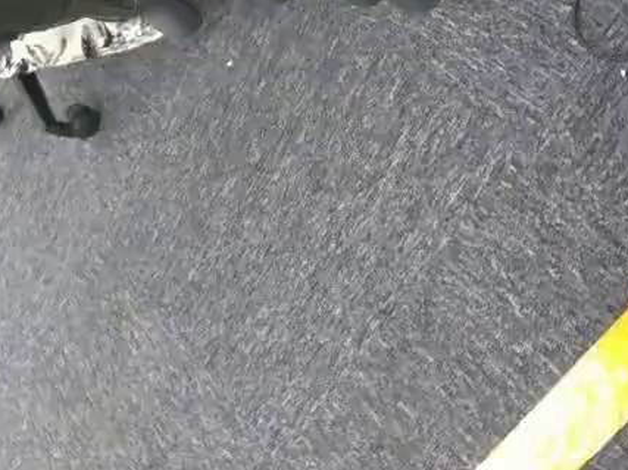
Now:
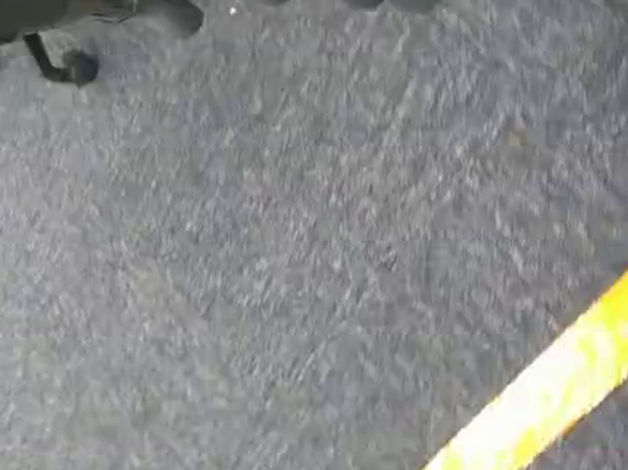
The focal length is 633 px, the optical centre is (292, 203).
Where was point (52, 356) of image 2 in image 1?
[58, 408]
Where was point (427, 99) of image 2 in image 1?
[420, 146]
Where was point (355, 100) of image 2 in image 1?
[350, 149]
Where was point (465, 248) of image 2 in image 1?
[463, 293]
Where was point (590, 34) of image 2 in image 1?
[574, 80]
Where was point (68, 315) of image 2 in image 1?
[73, 366]
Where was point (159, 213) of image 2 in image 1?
[162, 263]
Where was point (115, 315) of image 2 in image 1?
[120, 365]
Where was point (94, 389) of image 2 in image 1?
[100, 442]
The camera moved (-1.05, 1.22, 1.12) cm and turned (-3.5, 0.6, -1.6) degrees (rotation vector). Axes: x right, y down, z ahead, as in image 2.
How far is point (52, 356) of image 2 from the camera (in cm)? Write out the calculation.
Same point in image 1: (58, 408)
Lens distortion: small
Corrected for the turn = (58, 408) rotated by (3.5, -0.6, 1.6) degrees = (50, 360)
Disparity in y = 360 - 356 = 4 px, too small to triangulate
Depth ≈ 113.8 cm
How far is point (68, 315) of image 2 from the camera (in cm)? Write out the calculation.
Same point in image 1: (73, 366)
Lens distortion: small
Corrected for the turn = (73, 366) rotated by (3.5, -0.6, 1.6) degrees = (65, 320)
Disparity in y = 320 - 315 = 5 px, too small to triangulate
Depth ≈ 111.2 cm
